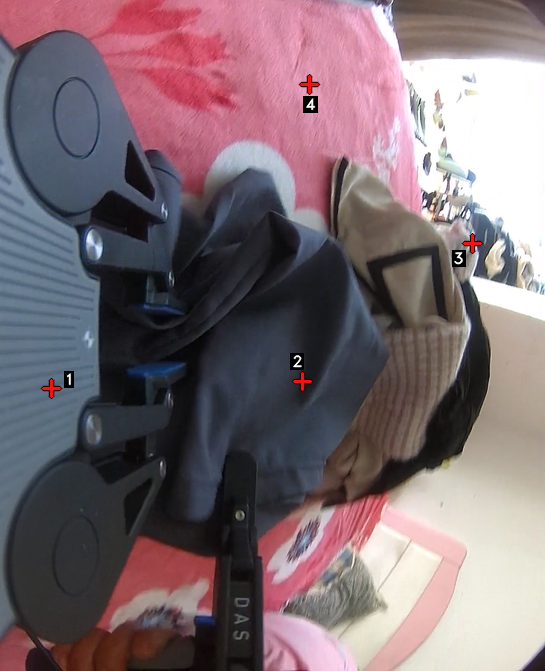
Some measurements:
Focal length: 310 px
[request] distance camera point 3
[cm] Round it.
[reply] 39 cm.
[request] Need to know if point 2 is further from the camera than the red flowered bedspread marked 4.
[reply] No.
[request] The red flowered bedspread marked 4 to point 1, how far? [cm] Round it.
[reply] 35 cm.
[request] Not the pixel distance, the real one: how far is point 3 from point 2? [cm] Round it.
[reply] 42 cm.
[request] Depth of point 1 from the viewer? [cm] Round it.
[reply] 5 cm.
